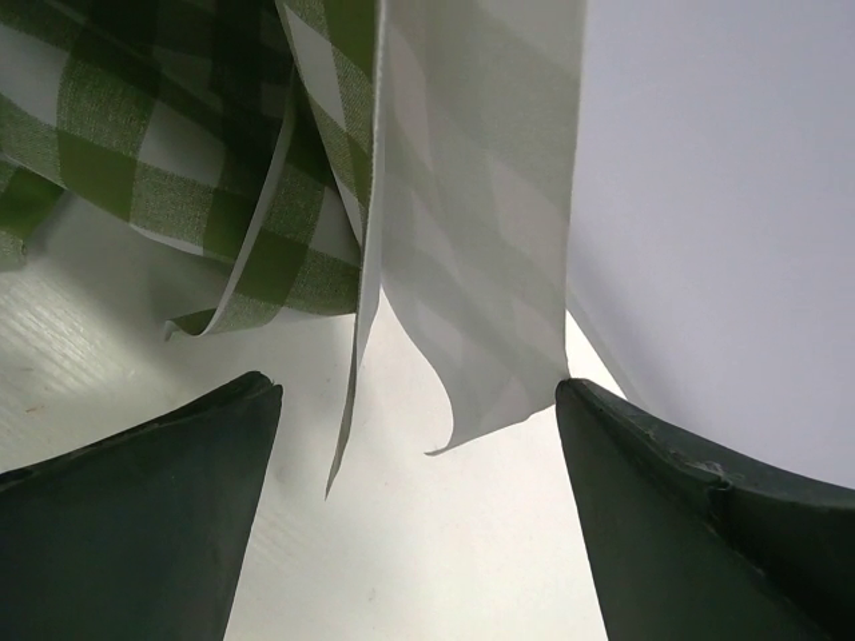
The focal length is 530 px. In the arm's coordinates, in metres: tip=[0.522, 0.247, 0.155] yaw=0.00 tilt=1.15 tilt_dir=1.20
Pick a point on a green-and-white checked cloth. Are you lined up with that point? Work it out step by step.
Green-and-white checked cloth: at (170, 112)
Where the gripper would land if lowered vertically: (242, 390)
Gap right in the picture ≈ -0.056 m
Gap up in the picture ≈ 0.092 m
Picture right, in the arm's axes = (cos(yaw), sin(yaw)) = (cos(0.00), sin(0.00)) = (1.000, 0.000)
Picture up, in the arm's axes = (-sin(yaw), cos(yaw)) = (0.000, 1.000)
Move = gap right × picture right + gap up × picture up = -0.056 × (1.000, 0.000) + 0.092 × (0.000, 1.000) = (-0.056, 0.092) m
New position = tip + move = (0.522, 0.247) + (-0.056, 0.092) = (0.466, 0.339) m
Distance to move = √((-0.056)² + 0.092²) = 0.108 m
Lined up (within 0.02 m)? 0.108 ≥ 0.02, so no
